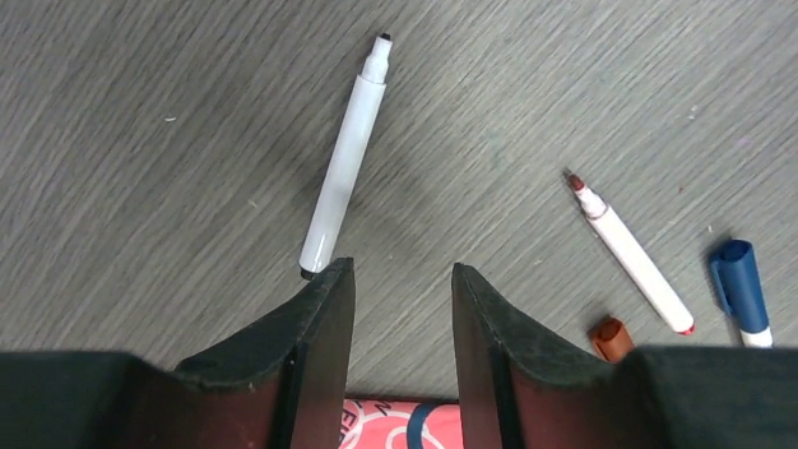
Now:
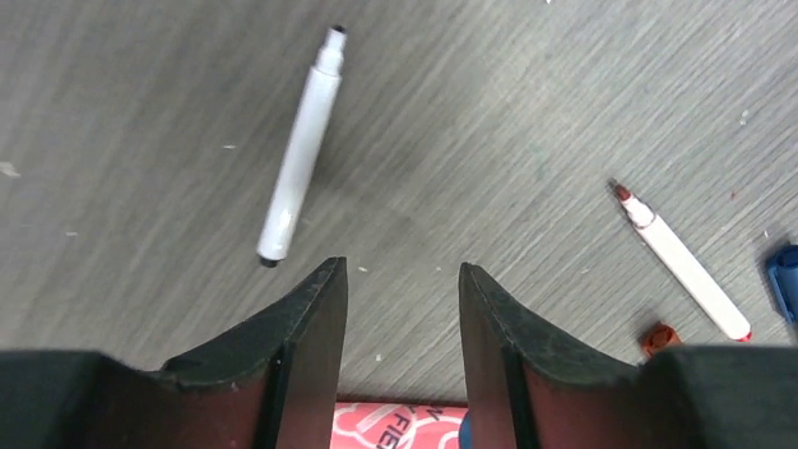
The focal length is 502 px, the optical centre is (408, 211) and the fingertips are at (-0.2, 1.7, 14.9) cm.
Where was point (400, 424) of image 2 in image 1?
[347, 419]
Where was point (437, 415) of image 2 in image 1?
[386, 410]
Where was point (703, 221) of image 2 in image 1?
[652, 214]
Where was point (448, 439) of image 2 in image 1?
[396, 434]
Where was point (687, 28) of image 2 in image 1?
[643, 20]
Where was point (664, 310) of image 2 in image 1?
[613, 303]
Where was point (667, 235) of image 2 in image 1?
[618, 227]
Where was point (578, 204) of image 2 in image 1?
[532, 194]
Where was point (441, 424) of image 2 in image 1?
[390, 419]
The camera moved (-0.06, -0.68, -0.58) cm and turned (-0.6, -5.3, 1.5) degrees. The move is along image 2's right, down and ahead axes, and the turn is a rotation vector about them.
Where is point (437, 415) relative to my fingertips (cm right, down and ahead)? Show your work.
In image 1: (386, 410)
Lens distortion: small
Without the rotation = (386, 410) rotated by (0.6, 5.3, -1.5) degrees = (438, 404)
Disparity in y = 404 - 415 = -11 px
Pixels from centre = 404 - 211 = 193 px
Depth = (focal length * move down - pixels from centre * move ahead) / disparity = (502 * (-0.68) - 193 * (-0.58)) / (-11) = (-341.36 - (-111.94)) / (-11) = -229.42 / (-11) = 20.9 cm
Right of the camera = (x - centre x) * depth / focal length = (437 - 408) * 20.9 / 502 = 1.2 cm
Down from the camera = (y - centre y) * depth / focal length = (415 - 211) * 20.9 / 502 = 8.5 cm
From the fingertips = (right, down, depth) - fingertips = (1.2, 8.5, 20.9) - (-0.2, 1.7, 14.9) = (1.4, 6.8, 6.0) cm
Between the fingers? no
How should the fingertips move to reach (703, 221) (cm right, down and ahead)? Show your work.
In image 1: (652, 214)
Lens distortion: small
Without the rotation = (652, 214) rotated by (0.6, 5.3, -1.5) degrees = (712, 201)
Disparity in y = 201 - 221 = -20 px
Pixels from centre = 201 - 211 = -10 px
Depth = (focal length * move down - pixels from centre * move ahead) / disparity = (502 * (-0.68) - (-10) * (-0.58)) / (-20) = (-341.36 - 5.8) / (-20) = -347.16 / (-20) = 17.4 cm
Right of the camera = (x - centre x) * depth / focal length = (703 - 408) * 17.4 / 502 = 10.2 cm
Down from the camera = (y - centre y) * depth / focal length = (221 - 211) * 17.4 / 502 = 0.3 cm
From the fingertips = (right, down, depth) - fingertips = (10.2, 0.3, 17.4) - (-0.2, 1.7, 14.9) = (10.4, -1.4, 2.5) cm
Between the fingers? no
